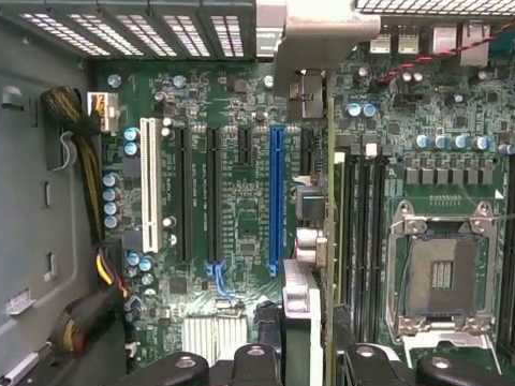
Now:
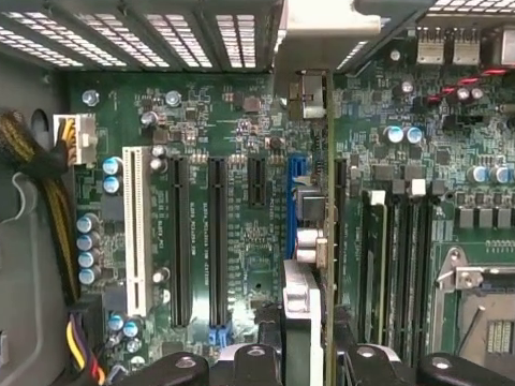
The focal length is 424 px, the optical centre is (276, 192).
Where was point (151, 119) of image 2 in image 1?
[162, 97]
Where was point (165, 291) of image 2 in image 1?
[172, 235]
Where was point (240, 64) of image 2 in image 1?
[232, 54]
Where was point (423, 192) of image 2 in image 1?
[375, 153]
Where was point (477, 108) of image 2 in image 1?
[420, 89]
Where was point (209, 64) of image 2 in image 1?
[208, 54]
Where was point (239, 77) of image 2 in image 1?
[231, 65]
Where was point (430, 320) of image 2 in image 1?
[385, 260]
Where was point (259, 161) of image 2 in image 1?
[246, 130]
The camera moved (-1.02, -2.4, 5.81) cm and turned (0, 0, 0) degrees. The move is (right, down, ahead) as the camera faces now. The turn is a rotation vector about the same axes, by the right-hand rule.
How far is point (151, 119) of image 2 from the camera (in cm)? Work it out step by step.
Same point in image 1: (162, 97)
Lens distortion: small
Corrected for the turn = (162, 97) rotated by (0, 0, 0) degrees = (162, 97)
Shift in y = 97 − 119 = -22 px
Pixels from centre = 97 − 192 = -95 px
Depth = (focal length × move down − pixels from centre × move ahead) ÷ shift = (424 × (-2.4) − (-95) × 5.81) ÷ (-22) = (-1017.6 − (-551.95)) ÷ (-22) = -465.65 ÷ (-22) = 21.2 cm
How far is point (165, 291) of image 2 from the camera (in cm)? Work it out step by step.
Same point in image 1: (172, 235)
Lens distortion: small
Corrected for the turn = (172, 235) rotated by (0, 0, 0) degrees = (172, 235)
Shift in y = 235 − 291 = -56 px
Pixels from centre = 235 − 192 = 43 px
Depth = (focal length × move down − pixels from centre × move ahead) ÷ shift = (424 × (-2.4) − 43 × 5.81) ÷ (-56) = (-1017.6 − 249.83) ÷ (-56) = -1267.43 ÷ (-56) = 22.6 cm
